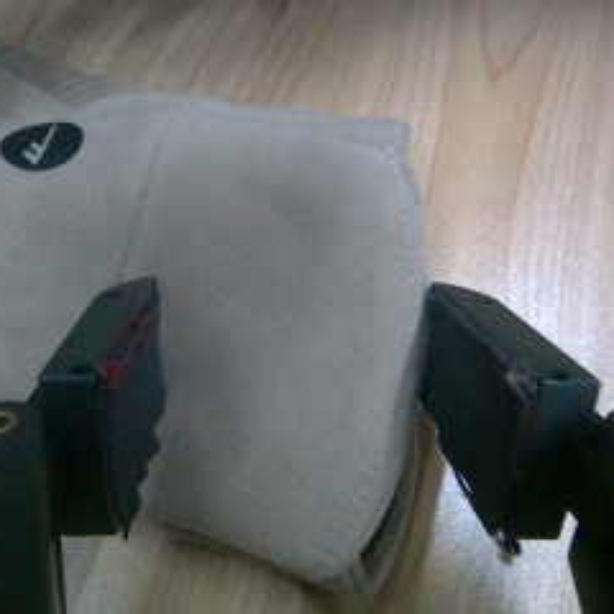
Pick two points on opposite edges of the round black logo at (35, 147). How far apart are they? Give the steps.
Actual size ≈ 1.7 cm
Edge pixels: (1, 147), (78, 147)
Size in pixels = 78 - 1 = 77 px
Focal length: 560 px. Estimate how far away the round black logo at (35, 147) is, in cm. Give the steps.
Distance = focal length * actual size / size in pixels = 560 * 1.7 / 77 = 12.4 cm
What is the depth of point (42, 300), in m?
0.107
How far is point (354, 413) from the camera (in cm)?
9.2
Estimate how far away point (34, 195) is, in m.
0.115
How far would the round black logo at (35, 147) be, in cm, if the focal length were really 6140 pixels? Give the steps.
Distance = focal length * actual size / size in pixels = 6140 * 1.7 / 77 = 135.6 cm
